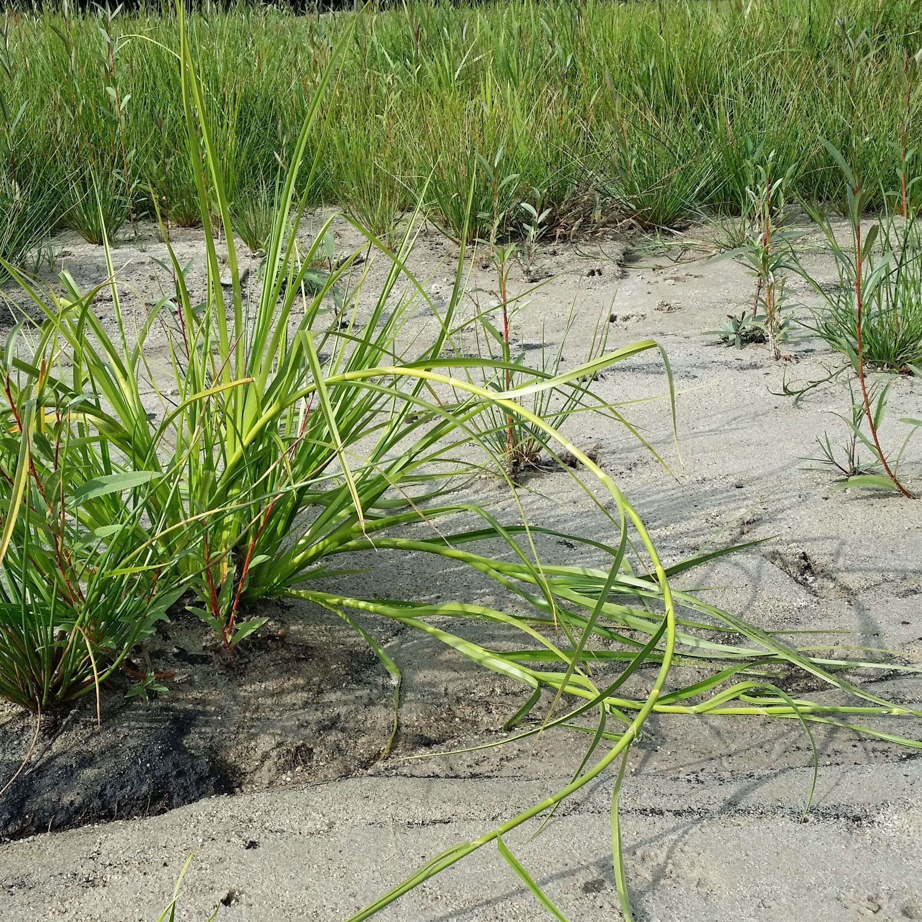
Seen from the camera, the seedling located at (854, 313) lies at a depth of 1.71m.
